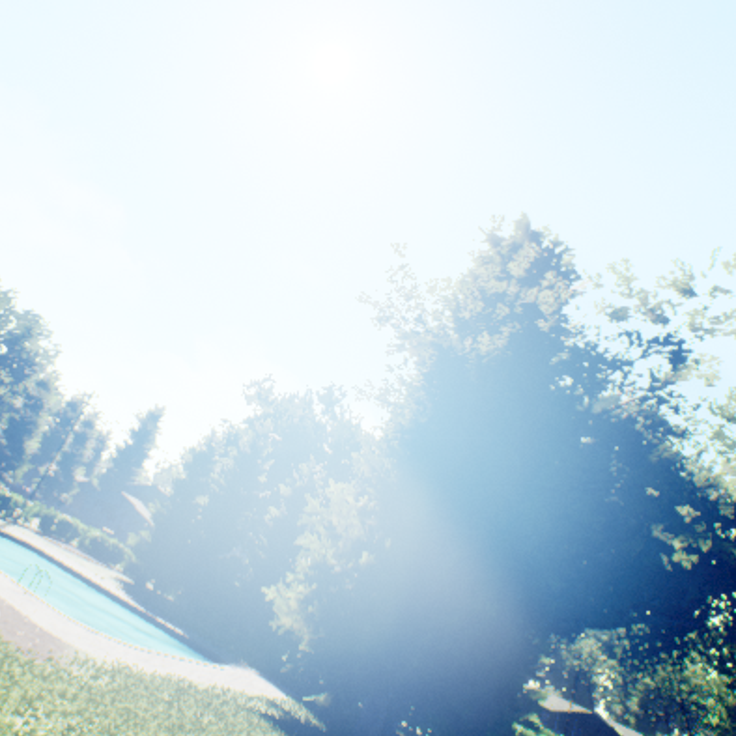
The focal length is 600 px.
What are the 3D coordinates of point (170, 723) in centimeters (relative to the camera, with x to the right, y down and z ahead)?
(-486, 856, 1465)

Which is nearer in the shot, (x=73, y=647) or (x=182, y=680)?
(x=73, y=647)

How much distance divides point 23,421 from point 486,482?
214 ft

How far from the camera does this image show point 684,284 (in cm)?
2039

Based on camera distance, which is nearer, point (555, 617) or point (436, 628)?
point (436, 628)

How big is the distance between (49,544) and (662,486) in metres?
39.1

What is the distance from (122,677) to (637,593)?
39.9m

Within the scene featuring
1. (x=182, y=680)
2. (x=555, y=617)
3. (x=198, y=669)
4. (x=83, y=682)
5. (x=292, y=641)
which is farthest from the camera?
(x=555, y=617)

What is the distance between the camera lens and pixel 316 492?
42.6 m

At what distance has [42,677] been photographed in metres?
13.3

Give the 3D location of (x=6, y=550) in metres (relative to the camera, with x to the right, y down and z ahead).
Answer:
(-22.93, 11.46, 36.24)

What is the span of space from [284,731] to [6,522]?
32.7 meters

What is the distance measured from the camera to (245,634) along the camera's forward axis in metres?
37.3

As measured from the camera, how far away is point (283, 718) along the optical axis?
70.3 feet

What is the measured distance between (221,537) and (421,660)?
22.4 metres

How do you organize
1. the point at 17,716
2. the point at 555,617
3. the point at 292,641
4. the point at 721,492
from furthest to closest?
the point at 555,617
the point at 721,492
the point at 292,641
the point at 17,716

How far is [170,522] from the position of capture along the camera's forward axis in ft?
143

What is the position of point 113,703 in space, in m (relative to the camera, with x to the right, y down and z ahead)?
(-5.98, 7.73, 13.84)

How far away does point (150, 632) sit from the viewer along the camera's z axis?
30.7m

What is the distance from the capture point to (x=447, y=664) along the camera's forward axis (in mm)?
23390

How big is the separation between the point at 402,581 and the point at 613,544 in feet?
109

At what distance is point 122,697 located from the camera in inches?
585

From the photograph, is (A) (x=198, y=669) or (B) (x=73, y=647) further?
(A) (x=198, y=669)
